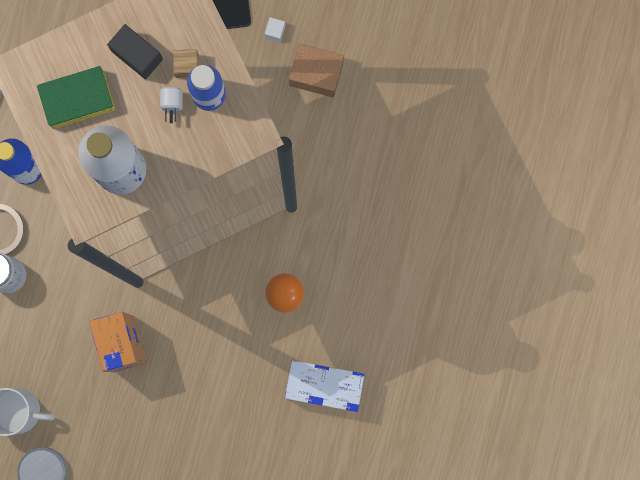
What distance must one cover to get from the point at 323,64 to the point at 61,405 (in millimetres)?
782

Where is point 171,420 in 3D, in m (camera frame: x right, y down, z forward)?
(-0.270, 0.328, 2.570)

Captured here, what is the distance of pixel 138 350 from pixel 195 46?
0.74 m

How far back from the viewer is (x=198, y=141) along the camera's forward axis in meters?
1.93

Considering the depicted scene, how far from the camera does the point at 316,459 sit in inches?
100.95

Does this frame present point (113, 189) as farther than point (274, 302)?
No

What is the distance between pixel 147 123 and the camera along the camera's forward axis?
6.339 feet

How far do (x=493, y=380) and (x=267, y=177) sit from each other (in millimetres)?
681

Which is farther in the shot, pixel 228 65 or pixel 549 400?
pixel 549 400

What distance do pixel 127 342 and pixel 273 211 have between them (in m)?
0.38

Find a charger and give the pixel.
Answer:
(171, 101)

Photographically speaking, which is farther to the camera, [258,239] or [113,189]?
[258,239]

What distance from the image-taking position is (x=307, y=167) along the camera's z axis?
8.591 ft

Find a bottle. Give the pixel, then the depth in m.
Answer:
(112, 159), 1.756 m

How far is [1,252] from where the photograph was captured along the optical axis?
257.5 centimetres

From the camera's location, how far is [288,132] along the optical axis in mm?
2625

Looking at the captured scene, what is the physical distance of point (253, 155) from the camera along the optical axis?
1.93 metres

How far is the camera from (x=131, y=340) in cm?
243.8

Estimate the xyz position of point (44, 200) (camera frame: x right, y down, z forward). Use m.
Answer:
(-0.508, -0.073, 2.610)
